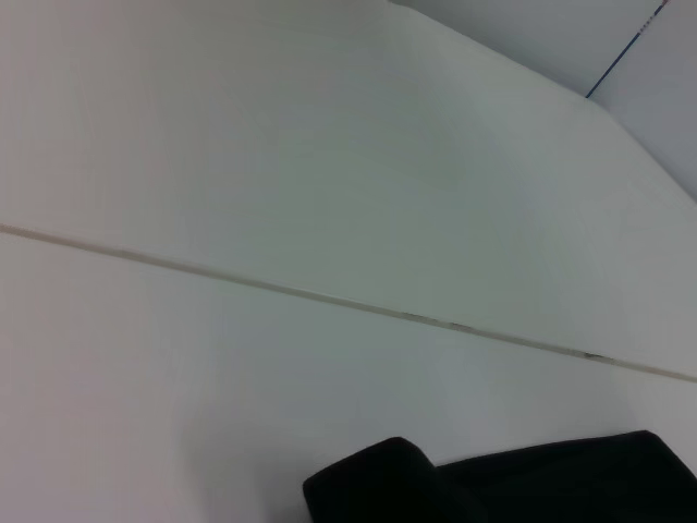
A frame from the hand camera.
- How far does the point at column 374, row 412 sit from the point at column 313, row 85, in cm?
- 30.5 cm
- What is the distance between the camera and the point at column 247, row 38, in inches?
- 19.9 in
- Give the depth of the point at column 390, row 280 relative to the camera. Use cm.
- 35.8 cm
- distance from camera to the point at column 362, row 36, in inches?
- 26.1 in
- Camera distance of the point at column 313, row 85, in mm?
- 505 mm
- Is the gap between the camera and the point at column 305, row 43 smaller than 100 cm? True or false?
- true
